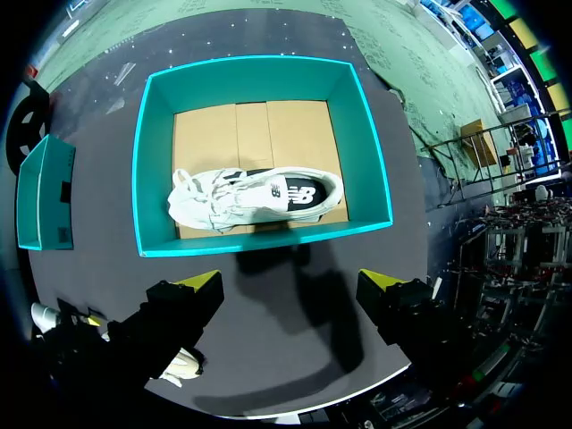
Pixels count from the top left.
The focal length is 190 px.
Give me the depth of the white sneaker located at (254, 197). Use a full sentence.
Along the camera's viewing axis, the white sneaker located at (254, 197) is 10.3 inches out.
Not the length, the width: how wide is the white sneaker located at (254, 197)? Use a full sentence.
The real width of the white sneaker located at (254, 197) is roughly 2.9 inches.
